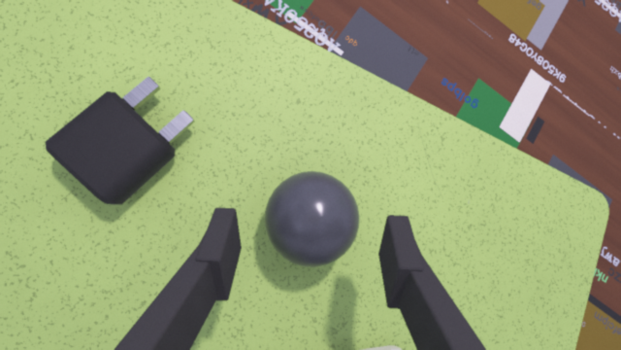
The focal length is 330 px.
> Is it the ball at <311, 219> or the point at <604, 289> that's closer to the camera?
The ball at <311, 219>
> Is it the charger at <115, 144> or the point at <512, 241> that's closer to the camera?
The charger at <115, 144>
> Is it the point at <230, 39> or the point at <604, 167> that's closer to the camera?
The point at <230, 39>
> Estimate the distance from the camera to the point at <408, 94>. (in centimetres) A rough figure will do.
19 centimeters
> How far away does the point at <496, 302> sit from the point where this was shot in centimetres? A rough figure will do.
19 centimeters
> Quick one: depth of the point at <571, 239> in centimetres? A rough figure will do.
20 centimeters
